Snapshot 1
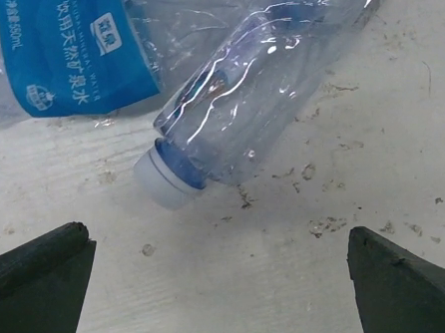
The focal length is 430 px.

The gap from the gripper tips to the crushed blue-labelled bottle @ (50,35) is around 121 millimetres.
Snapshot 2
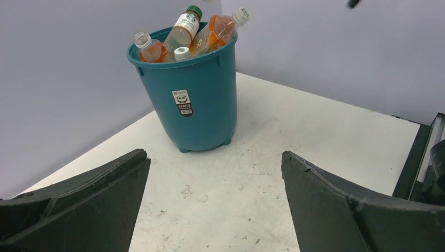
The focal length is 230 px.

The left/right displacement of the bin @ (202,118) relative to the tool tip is 40 millimetres to the left.
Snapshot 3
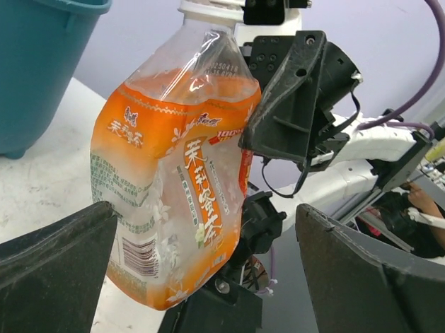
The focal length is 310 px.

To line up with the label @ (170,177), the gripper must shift left.
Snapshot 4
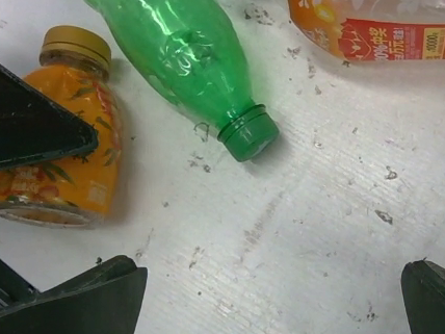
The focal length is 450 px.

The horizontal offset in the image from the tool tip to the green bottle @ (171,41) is 54 millimetres to the left.
